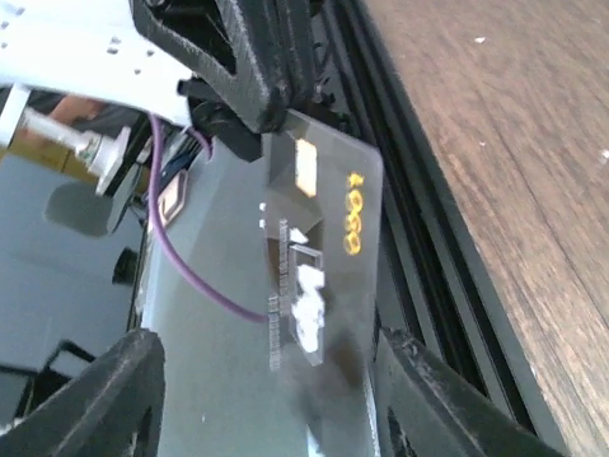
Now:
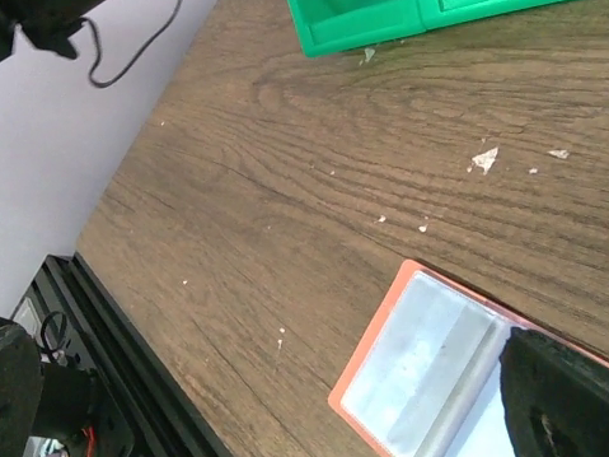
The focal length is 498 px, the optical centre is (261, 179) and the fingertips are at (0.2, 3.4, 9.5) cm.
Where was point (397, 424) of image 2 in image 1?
out of view
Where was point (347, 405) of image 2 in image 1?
out of view
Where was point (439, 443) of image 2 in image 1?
out of view
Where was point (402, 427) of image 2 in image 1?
out of view
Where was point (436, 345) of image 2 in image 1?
out of view
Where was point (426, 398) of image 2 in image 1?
out of view
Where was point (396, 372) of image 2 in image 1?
out of view
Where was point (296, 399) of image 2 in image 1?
[605, 237]
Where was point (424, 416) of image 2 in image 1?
out of view
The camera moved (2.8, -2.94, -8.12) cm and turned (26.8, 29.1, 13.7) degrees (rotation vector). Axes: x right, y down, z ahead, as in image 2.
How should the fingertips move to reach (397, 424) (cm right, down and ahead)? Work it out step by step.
Same point in image 1: out of view, so can't triangulate
Depth ≈ 27.0 cm
Right of the camera = (x - centre x) · depth / focal length = (397 - 261) · 27.0 / 498 = 7.4 cm
Down from the camera = (y - centre y) · depth / focal length = (424 - 179) · 27.0 / 498 = 13.3 cm
Offset = (right, down, depth) - fingertips = (7.4, 13.3, 27.0) - (0.2, 3.4, 9.5) = (7.2, 9.9, 17.5) cm
If I closed now, would that point be between the fingertips? no
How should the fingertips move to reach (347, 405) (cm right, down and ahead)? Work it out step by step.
Same point in image 1: out of view, so can't triangulate
Depth ≈ 29.5 cm
Right of the camera = (x - centre x) · depth / focal length = (347 - 261) · 29.5 / 498 = 5.1 cm
Down from the camera = (y - centre y) · depth / focal length = (405 - 179) · 29.5 / 498 = 13.4 cm
Offset = (right, down, depth) - fingertips = (5.1, 13.4, 29.5) - (0.2, 3.4, 9.5) = (4.9, 10.0, 20.0) cm
If I closed now, would that point be between the fingertips? no
